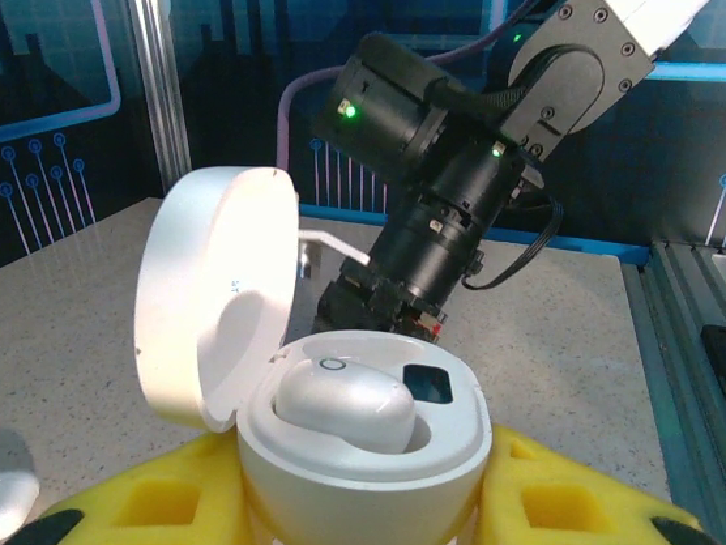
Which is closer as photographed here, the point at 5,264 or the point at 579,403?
the point at 579,403

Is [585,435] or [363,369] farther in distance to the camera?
[585,435]

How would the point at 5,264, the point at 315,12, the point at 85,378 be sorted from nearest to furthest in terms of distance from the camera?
the point at 85,378 → the point at 5,264 → the point at 315,12

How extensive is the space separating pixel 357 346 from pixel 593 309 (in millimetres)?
477

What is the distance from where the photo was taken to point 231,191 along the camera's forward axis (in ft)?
0.259

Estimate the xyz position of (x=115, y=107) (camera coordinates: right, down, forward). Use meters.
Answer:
(-0.364, -0.242, 0.738)

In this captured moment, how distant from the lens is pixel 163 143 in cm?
81.6

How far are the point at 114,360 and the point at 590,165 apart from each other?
1.925 ft

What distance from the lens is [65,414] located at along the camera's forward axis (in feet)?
1.254

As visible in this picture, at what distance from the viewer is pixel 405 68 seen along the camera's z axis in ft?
0.894

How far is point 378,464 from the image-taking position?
0.066 meters

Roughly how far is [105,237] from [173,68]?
0.290 meters

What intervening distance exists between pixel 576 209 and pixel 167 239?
68.4 cm

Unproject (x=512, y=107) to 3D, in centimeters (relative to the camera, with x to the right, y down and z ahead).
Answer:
(7.6, -8.3, 25.8)

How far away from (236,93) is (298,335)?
0.463m

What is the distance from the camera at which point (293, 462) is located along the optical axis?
67 millimetres

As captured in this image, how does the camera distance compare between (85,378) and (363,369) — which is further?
(85,378)

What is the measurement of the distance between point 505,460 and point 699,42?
65.3 centimetres

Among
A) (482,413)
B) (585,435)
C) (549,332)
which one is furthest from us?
(549,332)

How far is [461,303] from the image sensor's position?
525 millimetres

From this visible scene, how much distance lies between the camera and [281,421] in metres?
0.074

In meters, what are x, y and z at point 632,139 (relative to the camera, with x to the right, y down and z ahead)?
(0.327, -0.162, 0.617)

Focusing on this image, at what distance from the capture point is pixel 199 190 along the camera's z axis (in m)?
0.075
